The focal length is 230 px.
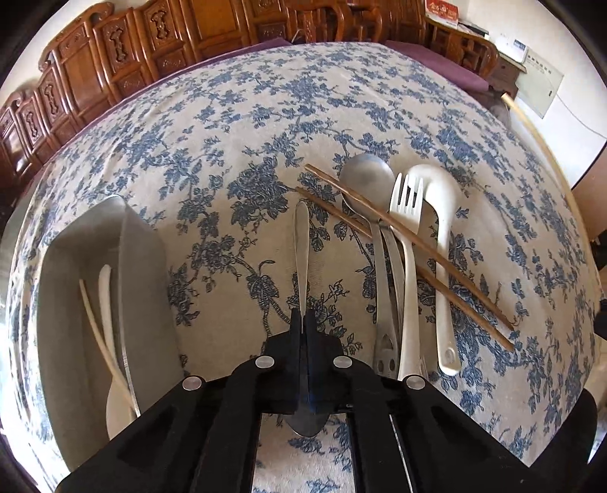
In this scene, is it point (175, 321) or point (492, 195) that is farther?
point (492, 195)

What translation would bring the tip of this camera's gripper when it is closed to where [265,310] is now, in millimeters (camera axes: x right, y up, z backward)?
(-23, 2, -11)

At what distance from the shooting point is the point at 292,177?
0.18 m

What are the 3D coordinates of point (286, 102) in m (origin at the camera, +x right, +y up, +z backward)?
(-0.020, 0.191, -0.241)

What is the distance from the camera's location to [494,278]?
0.458ft

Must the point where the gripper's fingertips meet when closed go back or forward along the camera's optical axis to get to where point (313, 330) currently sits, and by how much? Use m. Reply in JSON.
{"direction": "back", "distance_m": 0.028}

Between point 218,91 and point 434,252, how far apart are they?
1.199ft

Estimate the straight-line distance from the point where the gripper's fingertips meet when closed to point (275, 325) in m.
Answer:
0.02

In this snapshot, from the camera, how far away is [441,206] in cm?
14.5

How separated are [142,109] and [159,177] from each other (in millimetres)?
270

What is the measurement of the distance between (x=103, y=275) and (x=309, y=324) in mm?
179

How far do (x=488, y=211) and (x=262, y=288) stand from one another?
0.21 m

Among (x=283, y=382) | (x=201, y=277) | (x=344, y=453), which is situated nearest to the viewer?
(x=283, y=382)

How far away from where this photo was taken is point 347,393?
0.07 metres

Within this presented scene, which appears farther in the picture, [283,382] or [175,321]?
[175,321]

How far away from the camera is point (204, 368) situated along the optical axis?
126 mm

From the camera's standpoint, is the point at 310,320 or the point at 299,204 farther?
the point at 299,204

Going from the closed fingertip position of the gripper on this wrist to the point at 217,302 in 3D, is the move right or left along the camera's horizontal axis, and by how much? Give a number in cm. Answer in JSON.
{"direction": "left", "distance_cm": 5.6}

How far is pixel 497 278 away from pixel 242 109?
1.065ft

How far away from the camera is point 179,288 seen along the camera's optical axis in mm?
149

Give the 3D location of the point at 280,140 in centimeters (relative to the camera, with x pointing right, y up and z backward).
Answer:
(-2.2, 11.5, -20.7)

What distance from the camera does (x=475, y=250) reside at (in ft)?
0.49

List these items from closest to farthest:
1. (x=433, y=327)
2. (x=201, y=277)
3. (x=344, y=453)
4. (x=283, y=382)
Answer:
(x=283, y=382)
(x=344, y=453)
(x=433, y=327)
(x=201, y=277)

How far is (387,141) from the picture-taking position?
0.668 ft

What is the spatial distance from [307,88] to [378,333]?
1.014 ft

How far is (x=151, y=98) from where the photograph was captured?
313 mm

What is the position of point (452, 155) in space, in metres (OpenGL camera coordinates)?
(0.161, 0.111, -0.196)
